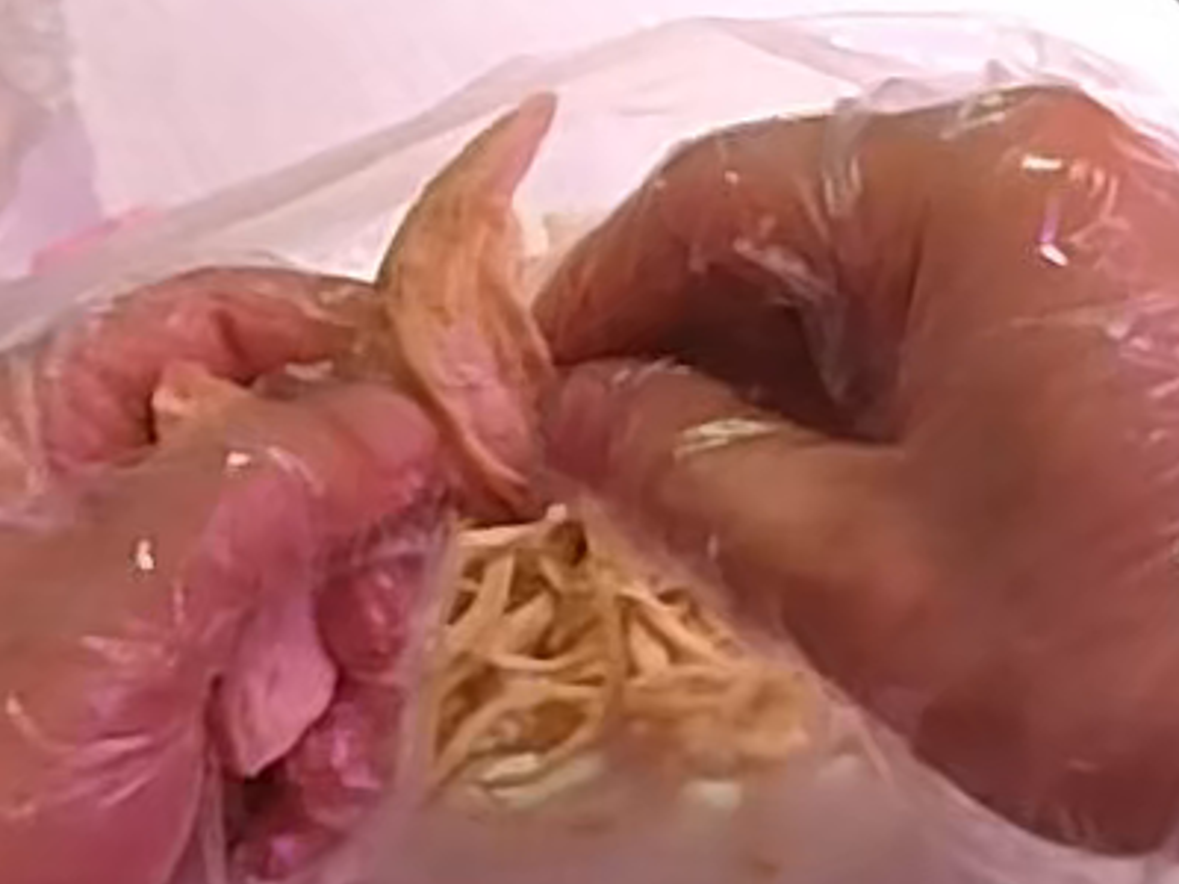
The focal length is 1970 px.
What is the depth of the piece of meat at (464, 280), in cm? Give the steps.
Opposite edges: (519, 105), (514, 518)
Physical size ≈ 5.6 cm
Size in the image = √((519 - 514)² + (518 - 105)²) = 413 px
Distance from the camera = focal length · physical size / size in the image = 1970 · 5.6 / 413 = 26.7 cm
